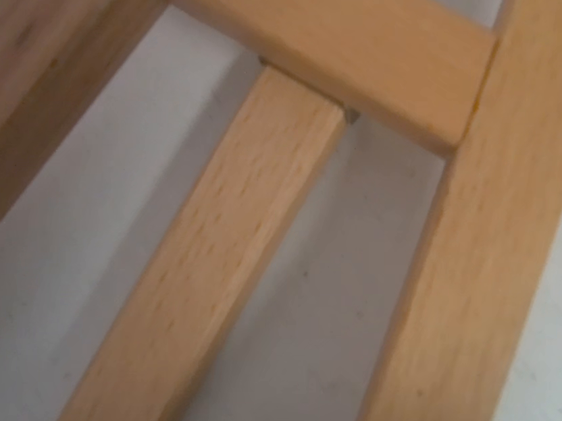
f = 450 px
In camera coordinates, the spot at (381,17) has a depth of 8.4 cm.
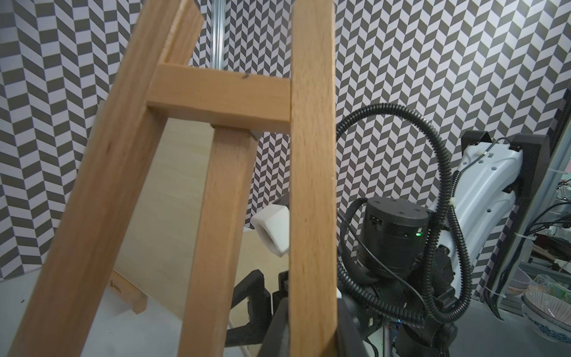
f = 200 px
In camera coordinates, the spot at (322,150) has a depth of 8.7 cm.
